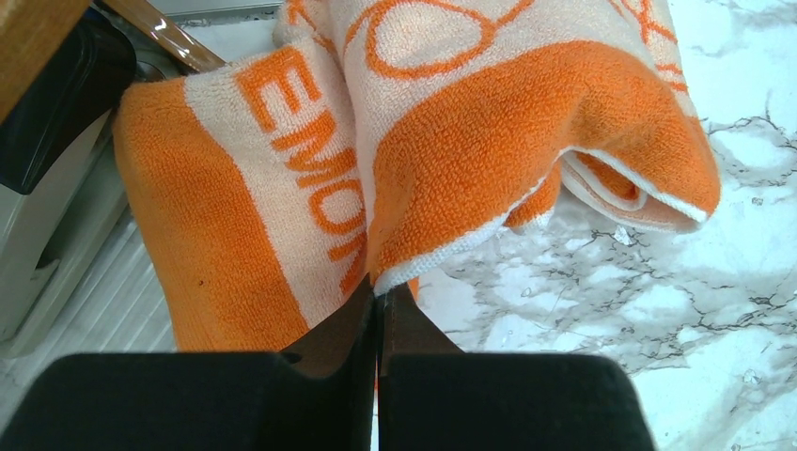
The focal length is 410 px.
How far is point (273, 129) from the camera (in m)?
0.157
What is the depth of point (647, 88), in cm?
13.4
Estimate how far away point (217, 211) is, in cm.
16.2
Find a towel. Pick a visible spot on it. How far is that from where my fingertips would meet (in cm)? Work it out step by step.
Where the fingertips would meet: pixel (382, 281), depth ≈ 14.9 cm
Towel: pixel (330, 162), depth ≈ 16.8 cm
Ahead = object depth - fingertip depth = 16.8 - 14.9 = 1.9 cm
Right of the fingertips ≈ -2.2 cm
Down from the fingertips ≈ -4.7 cm
Total distance = √(ahead² + right² + down²) = √(1.9² + (-2.2)² + (-4.7)²) = 5.5 cm
